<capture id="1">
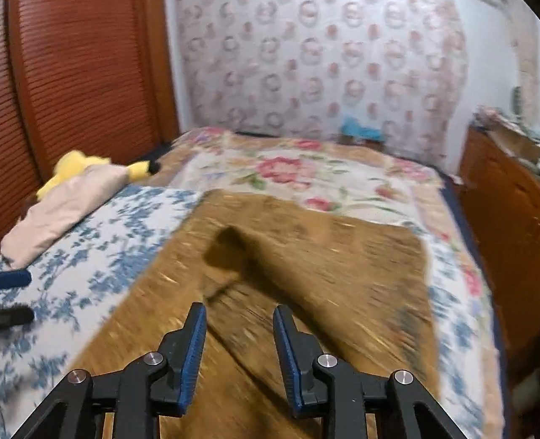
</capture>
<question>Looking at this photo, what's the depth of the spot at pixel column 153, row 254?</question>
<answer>~0.276 m</answer>
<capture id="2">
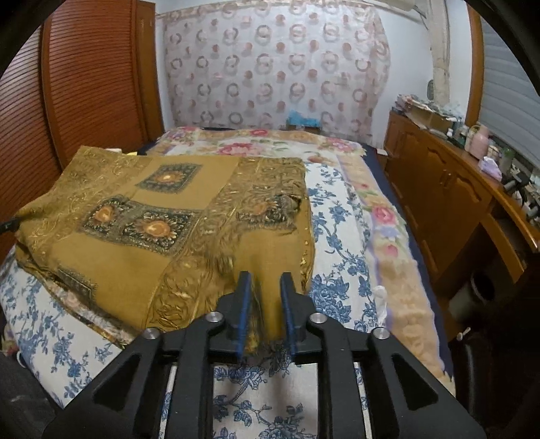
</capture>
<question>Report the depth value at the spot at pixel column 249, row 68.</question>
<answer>~1.583 m</answer>
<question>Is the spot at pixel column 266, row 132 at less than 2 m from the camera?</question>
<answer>yes</answer>
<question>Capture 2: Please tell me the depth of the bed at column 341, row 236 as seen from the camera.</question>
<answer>~0.234 m</answer>
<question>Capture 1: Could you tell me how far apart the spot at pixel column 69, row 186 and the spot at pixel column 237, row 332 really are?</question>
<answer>~0.406 m</answer>
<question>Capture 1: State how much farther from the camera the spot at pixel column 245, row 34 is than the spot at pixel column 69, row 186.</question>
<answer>~1.282 m</answer>
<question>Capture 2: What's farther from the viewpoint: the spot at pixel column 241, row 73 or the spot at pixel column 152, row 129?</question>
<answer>the spot at pixel column 241, row 73</answer>
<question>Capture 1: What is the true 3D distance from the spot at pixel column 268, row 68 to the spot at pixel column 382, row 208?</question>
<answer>~1.494 m</answer>
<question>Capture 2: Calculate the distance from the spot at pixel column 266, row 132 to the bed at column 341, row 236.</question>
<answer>~1.279 m</answer>
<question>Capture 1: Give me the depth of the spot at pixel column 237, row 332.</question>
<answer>~0.165 m</answer>
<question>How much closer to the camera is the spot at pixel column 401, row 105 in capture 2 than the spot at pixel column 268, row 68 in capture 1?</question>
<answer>0.448 m</answer>
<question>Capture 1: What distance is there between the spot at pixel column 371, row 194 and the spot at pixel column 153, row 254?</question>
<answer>~0.861 m</answer>
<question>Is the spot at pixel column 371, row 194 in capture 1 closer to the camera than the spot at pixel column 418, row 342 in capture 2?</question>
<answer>no</answer>
